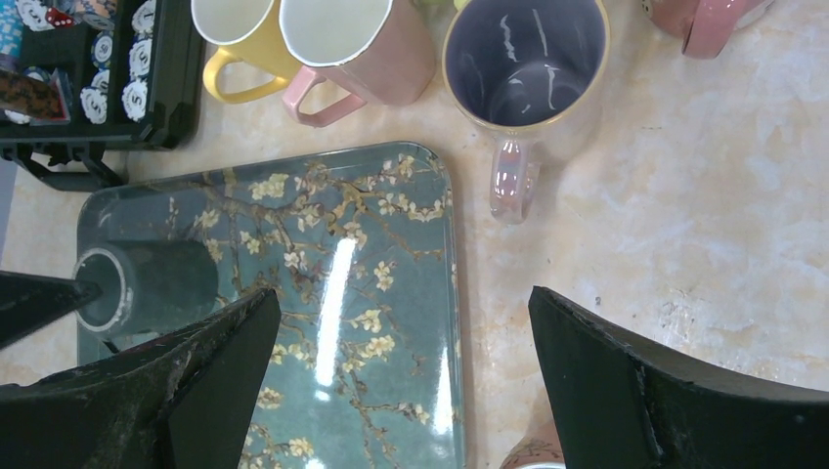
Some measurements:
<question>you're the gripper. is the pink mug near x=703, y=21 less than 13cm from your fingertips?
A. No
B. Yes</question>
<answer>A. No</answer>
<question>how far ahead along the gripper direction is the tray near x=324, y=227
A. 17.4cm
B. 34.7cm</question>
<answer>A. 17.4cm</answer>
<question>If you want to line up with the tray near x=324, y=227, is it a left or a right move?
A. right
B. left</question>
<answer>B. left</answer>
